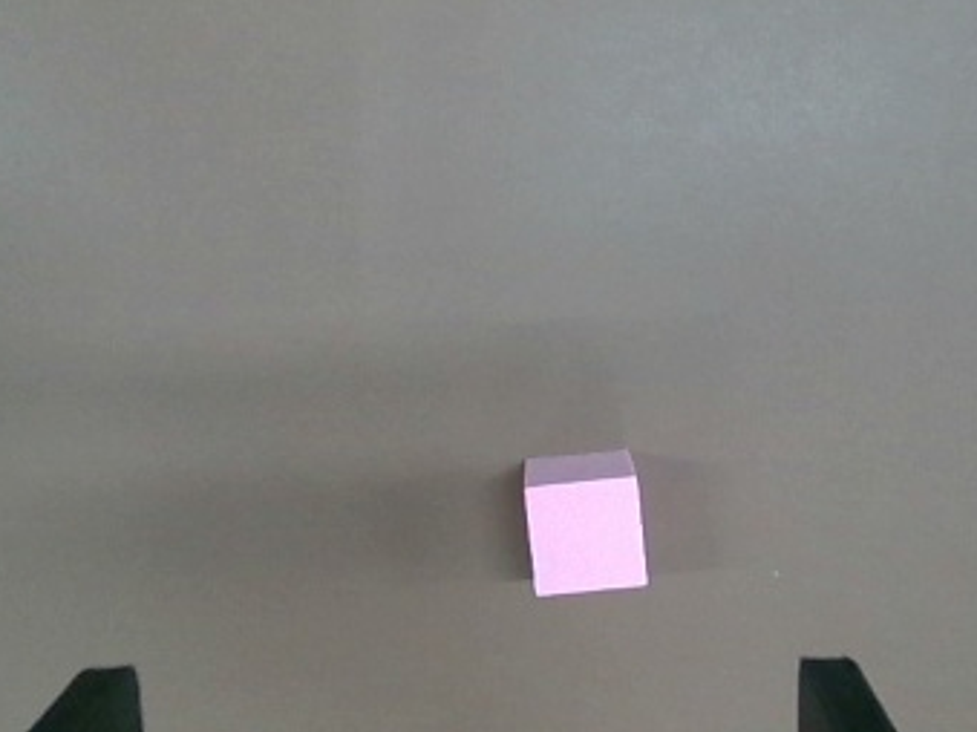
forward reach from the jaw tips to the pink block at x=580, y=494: 419 mm
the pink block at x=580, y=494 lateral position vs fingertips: right by 33 mm
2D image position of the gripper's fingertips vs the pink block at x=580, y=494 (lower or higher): lower
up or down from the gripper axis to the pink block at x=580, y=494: down
